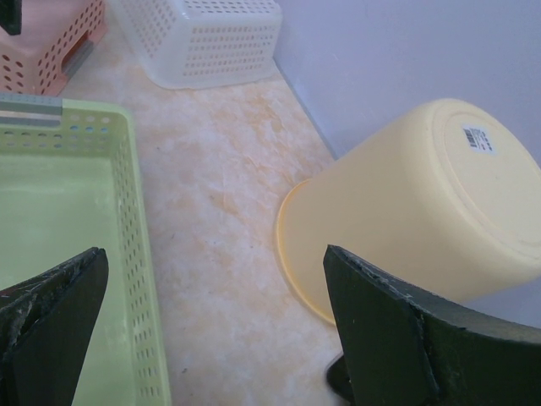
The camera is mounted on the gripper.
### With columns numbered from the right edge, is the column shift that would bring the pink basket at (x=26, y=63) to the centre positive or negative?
Negative

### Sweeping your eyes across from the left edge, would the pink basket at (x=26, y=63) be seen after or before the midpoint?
Before

